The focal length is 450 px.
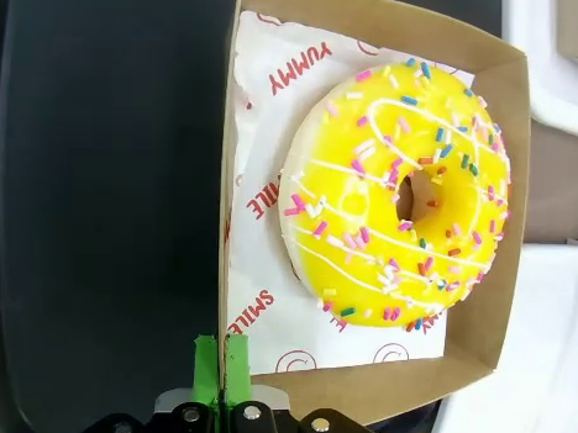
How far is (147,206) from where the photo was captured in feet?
0.632

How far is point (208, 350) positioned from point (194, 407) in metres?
0.024

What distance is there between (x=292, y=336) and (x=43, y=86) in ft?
0.481

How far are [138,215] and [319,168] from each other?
4.04 inches

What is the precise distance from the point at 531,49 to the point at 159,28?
0.223 metres

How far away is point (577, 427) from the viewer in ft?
1.208

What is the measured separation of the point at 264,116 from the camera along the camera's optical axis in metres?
0.137

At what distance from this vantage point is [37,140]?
0.171 meters

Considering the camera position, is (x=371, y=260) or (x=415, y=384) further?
(x=415, y=384)

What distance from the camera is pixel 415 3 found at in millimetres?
217

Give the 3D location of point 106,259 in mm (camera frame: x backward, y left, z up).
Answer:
(-191, 83, -20)

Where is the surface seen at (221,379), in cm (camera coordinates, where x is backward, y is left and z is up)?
(-11.3, 1.8, -4.4)

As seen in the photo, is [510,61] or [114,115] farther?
[114,115]

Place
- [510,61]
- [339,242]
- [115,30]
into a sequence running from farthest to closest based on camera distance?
[115,30] > [510,61] > [339,242]

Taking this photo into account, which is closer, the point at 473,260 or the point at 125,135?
the point at 473,260

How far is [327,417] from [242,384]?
24 mm

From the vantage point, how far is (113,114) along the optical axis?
18.0 centimetres

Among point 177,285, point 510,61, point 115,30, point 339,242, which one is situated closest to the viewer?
point 339,242

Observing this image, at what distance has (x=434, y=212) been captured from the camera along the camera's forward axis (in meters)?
0.140

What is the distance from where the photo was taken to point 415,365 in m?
0.172

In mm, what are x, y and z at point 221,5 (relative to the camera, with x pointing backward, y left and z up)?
(-186, 29, 97)

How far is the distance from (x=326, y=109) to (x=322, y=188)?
0.023m

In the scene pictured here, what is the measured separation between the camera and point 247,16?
12.9 cm
